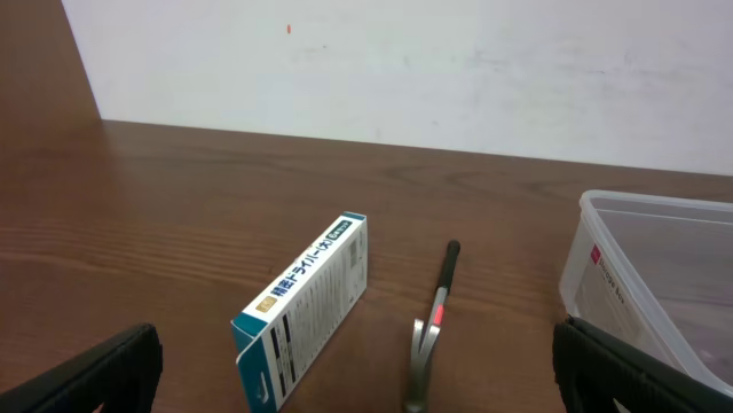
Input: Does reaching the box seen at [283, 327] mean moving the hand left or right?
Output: Left
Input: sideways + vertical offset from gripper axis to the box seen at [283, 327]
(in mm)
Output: Left 50 millimetres; down 90 millimetres
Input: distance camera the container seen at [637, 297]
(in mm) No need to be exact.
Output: 209 millimetres
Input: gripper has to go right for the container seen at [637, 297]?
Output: Yes
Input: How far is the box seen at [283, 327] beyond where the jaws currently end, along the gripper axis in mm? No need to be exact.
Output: 97 millimetres
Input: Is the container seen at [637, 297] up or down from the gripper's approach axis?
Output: Down
